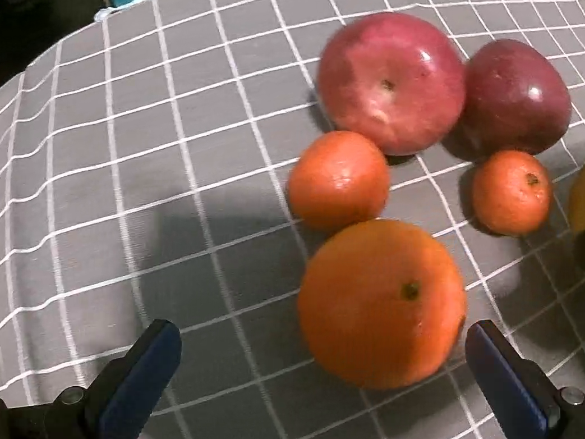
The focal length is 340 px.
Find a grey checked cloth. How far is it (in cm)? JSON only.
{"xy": [113, 191], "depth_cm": 15.5}
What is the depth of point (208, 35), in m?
0.196
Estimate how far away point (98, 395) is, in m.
0.061
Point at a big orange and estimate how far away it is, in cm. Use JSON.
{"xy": [381, 295], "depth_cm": 10.7}
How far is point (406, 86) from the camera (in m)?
0.135
